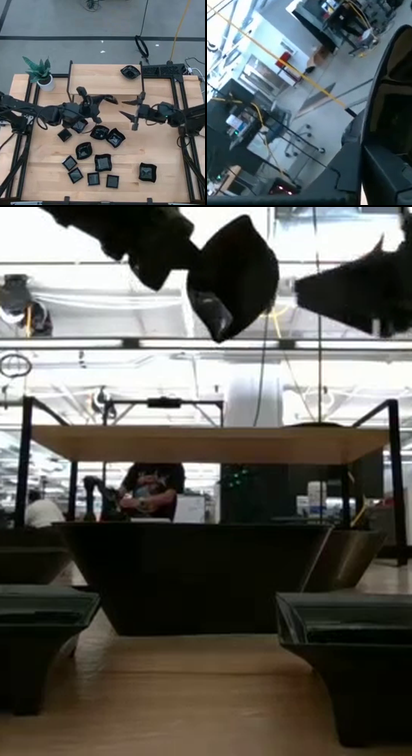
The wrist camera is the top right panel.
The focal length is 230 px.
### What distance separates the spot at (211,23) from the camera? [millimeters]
Close to 4150 millimeters.

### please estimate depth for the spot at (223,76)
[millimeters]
That's 4163 millimeters.

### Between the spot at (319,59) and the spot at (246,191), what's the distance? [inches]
Roughly 135.7 inches in a straight line.

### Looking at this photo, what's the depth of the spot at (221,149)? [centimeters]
274.0 centimeters.

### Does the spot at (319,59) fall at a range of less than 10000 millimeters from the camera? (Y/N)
Y

